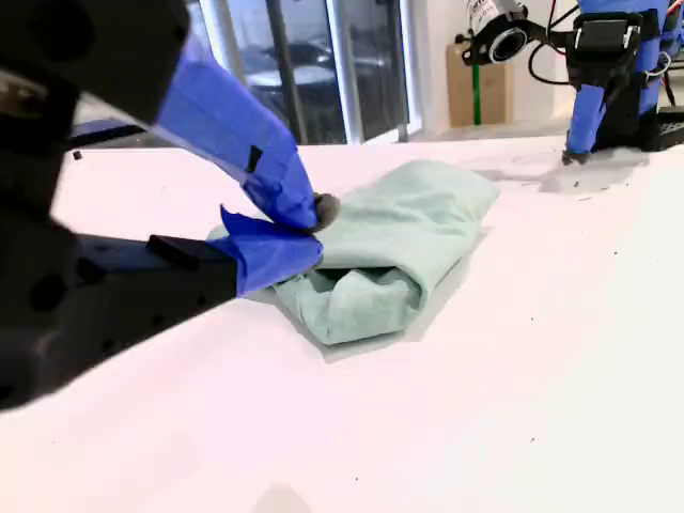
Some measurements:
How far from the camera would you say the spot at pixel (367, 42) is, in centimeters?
It's 251.1 centimeters away.
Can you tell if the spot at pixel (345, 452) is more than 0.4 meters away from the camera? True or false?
False
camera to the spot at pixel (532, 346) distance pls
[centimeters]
About 18.6 centimeters.
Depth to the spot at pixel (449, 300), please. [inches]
I'd estimate 9.0 inches.
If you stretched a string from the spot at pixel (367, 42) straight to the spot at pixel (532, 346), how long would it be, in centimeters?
About 264.6 centimeters apart.
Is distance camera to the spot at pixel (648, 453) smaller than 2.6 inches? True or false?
False
